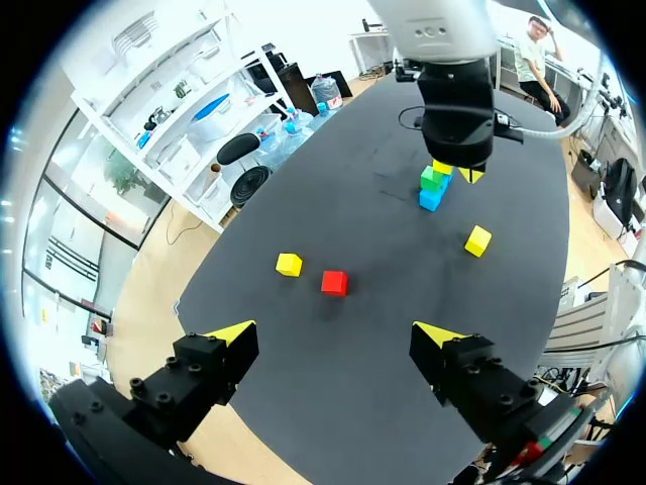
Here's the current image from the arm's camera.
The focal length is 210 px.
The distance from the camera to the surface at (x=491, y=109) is 4.6in.
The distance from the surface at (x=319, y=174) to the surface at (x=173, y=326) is 74.7in.
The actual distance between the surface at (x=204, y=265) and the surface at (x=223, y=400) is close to 18.6in.
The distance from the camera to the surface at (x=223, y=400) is 2.4in.
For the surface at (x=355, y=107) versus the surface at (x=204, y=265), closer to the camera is the surface at (x=204, y=265).
